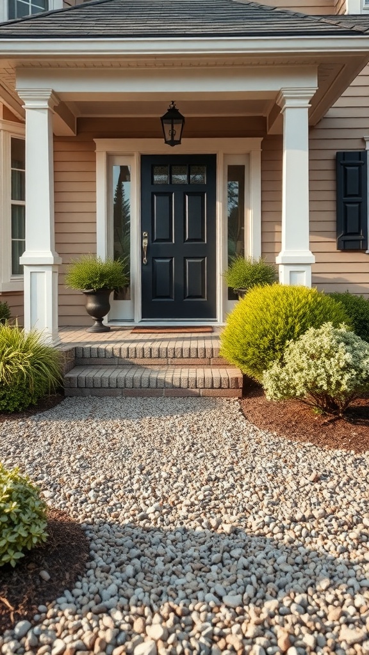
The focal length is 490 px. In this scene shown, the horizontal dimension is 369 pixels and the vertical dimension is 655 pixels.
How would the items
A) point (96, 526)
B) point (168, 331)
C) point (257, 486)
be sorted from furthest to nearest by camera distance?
point (168, 331), point (257, 486), point (96, 526)

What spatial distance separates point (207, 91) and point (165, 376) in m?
2.68

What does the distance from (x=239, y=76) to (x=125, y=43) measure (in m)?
1.07

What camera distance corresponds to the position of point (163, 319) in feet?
20.3

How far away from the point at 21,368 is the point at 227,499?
1.99 meters

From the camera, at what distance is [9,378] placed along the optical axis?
374 centimetres

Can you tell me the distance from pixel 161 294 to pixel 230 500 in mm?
4016

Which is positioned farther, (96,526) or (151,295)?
(151,295)

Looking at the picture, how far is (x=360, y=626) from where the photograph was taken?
1.56 m

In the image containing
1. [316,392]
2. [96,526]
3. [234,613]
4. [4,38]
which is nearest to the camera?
[234,613]

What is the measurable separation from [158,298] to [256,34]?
3063mm

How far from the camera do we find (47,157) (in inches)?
179

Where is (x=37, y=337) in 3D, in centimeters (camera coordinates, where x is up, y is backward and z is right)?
(-8, -411, -123)

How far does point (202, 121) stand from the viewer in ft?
19.7

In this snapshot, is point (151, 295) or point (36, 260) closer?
point (36, 260)

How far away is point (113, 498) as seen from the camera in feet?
7.94

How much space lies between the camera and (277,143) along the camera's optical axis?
19.9ft

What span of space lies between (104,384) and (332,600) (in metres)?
2.92

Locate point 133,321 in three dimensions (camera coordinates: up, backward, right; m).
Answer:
(0.08, -6.18, -0.64)

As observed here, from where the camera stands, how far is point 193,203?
6.11 metres

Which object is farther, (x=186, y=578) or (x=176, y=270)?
(x=176, y=270)

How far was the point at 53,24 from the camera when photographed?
454 centimetres

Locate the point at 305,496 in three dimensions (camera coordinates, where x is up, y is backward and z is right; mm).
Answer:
(-844, -2467, 603)
